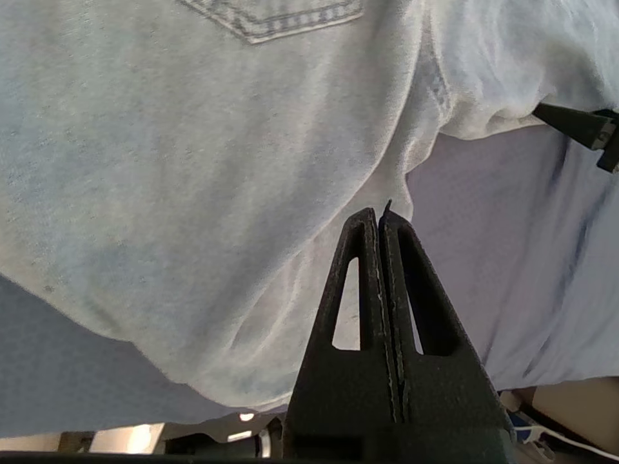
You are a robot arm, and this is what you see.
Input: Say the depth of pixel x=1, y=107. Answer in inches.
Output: around 7.2 inches
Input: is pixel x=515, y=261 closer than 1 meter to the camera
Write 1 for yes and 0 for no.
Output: 1
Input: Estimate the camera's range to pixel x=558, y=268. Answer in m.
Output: around 0.465 meters
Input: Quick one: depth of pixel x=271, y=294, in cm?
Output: around 24.4 centimeters
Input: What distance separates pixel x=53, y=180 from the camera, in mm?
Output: around 186 millimeters
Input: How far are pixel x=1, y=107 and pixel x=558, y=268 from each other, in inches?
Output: around 20.1 inches
